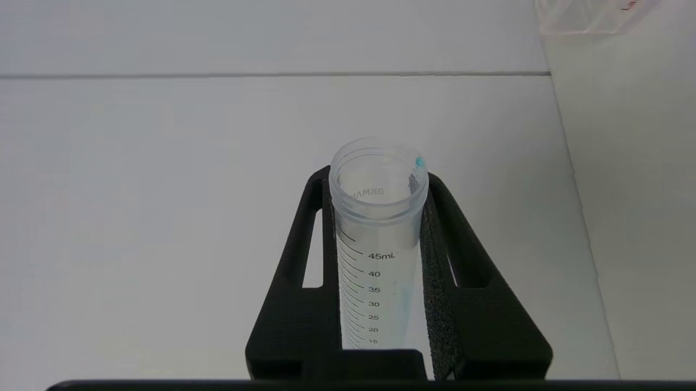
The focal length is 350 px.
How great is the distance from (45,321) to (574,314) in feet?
1.573

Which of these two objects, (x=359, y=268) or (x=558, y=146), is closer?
(x=359, y=268)

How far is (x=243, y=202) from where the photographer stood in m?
0.343

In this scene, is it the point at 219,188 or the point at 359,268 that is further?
the point at 219,188

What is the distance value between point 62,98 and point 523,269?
498 millimetres

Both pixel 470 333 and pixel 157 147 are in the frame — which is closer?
pixel 470 333

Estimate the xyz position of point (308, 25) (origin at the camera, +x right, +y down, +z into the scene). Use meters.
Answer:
(-0.041, -0.191, 0.398)

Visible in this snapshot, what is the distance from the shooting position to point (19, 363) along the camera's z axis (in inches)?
11.81

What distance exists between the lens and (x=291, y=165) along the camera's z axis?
0.355m

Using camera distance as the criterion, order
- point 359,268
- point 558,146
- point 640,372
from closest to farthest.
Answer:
point 359,268 < point 640,372 < point 558,146

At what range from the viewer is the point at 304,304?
0.076 meters

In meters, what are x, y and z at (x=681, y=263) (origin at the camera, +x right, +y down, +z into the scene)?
(0.258, 0.054, 0.266)

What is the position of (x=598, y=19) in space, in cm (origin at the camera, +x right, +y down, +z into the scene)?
(20.7, -14.1, 28.3)

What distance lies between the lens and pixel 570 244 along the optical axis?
0.341 metres

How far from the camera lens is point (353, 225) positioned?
0.363 feet

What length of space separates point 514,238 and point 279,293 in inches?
12.56

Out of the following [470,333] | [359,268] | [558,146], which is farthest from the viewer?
[558,146]

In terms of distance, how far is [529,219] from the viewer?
34.7cm

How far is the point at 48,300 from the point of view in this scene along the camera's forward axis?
31.3 centimetres

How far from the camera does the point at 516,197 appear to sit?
1.157 ft

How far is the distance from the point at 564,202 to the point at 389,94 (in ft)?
0.692

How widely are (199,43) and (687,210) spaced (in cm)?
47.0

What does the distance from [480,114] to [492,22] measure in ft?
0.406
